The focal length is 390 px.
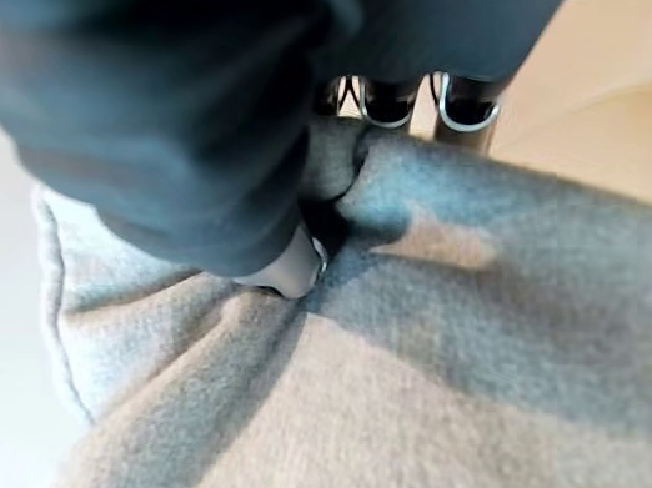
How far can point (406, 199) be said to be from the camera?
0.334 feet

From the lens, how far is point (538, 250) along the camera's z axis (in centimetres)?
9.4

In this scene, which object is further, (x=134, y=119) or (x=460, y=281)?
(x=460, y=281)

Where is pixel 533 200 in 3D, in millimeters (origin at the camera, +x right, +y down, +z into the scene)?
(48, -10, 96)

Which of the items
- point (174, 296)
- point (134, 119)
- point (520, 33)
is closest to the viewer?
point (134, 119)

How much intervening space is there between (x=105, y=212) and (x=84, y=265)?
0.119 ft

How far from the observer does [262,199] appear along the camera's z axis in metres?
0.070

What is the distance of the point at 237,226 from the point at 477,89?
0.065 meters

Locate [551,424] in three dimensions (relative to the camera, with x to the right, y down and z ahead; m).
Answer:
(0.046, 0.037, 0.080)

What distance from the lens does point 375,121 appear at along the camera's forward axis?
0.108 meters

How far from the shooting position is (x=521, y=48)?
0.073 meters

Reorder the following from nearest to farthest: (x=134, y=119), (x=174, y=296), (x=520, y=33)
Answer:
(x=134, y=119)
(x=520, y=33)
(x=174, y=296)

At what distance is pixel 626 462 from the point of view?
0.074 m

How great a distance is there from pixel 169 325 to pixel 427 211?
0.070m

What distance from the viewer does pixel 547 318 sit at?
0.295 feet

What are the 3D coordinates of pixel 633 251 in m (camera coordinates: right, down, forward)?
(0.065, 0.002, 0.088)

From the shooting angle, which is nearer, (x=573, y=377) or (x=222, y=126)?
(x=222, y=126)

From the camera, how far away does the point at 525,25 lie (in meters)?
0.068

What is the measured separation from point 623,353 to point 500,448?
3.2 centimetres

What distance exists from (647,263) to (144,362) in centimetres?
11.3

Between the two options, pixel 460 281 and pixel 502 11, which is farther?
pixel 460 281

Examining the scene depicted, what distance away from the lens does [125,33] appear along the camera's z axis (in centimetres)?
4.5
